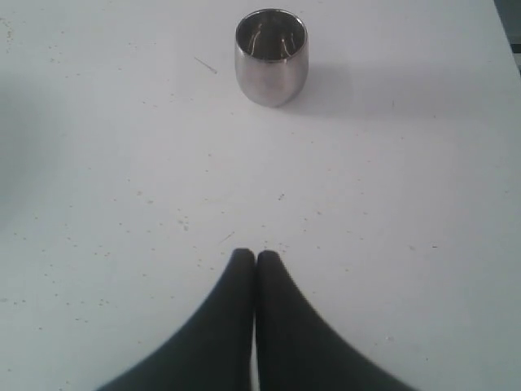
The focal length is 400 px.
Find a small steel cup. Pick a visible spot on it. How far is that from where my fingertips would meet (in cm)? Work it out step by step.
Where the fingertips would meet: pixel (257, 284), depth ≈ 12.0 cm
Small steel cup: pixel (275, 49), depth ≈ 42.9 cm
Forward = object depth − fingertip depth = 42.9 − 12.0 = 30.9 cm
Right of the fingertips ≈ 1.8 cm
Down from the fingertips ≈ -16.9 cm
Total distance = √(forward² + right² + down²) = √(30.9² + 1.8² + (-16.9)²) = 35.3 cm
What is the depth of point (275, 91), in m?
0.408
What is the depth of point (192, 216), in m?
0.380
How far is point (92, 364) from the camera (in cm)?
32.5
